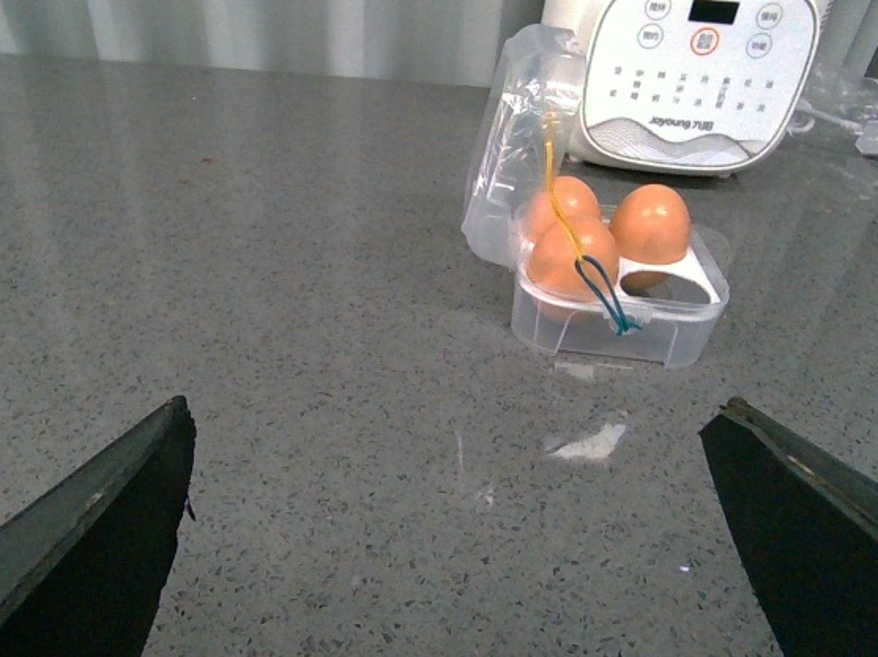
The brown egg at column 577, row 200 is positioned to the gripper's right.
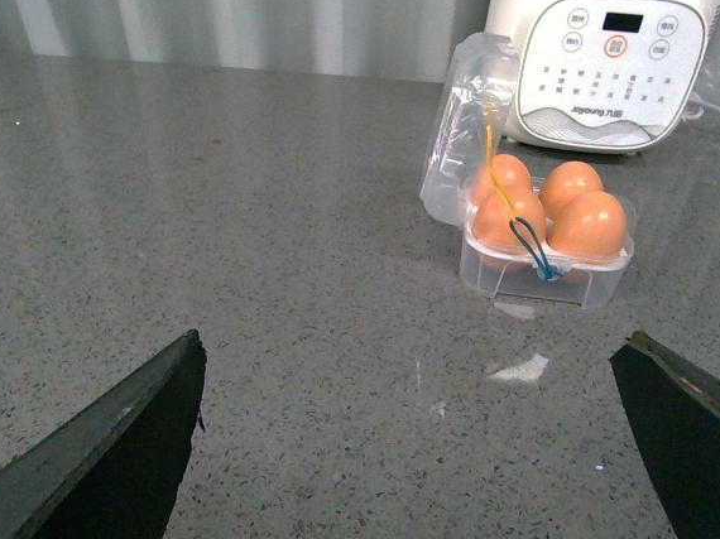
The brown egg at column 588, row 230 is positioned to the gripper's right.
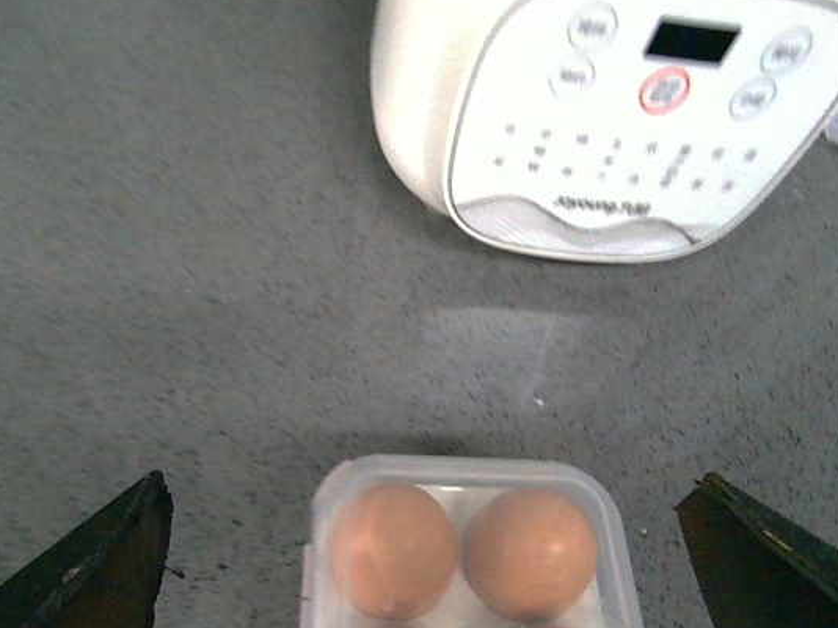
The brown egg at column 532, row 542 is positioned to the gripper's right.
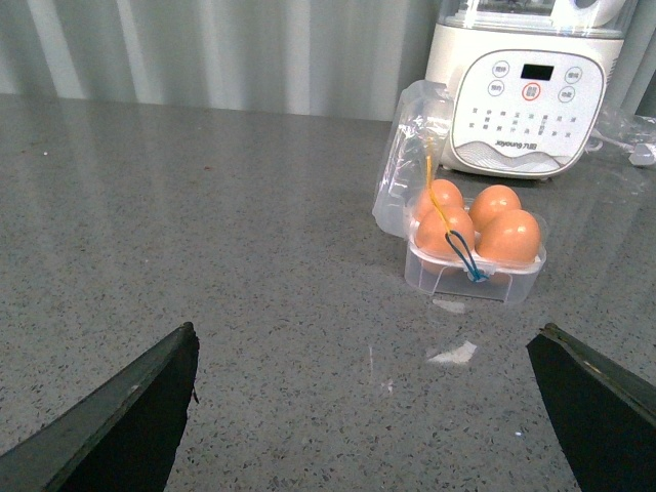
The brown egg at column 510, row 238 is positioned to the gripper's right.
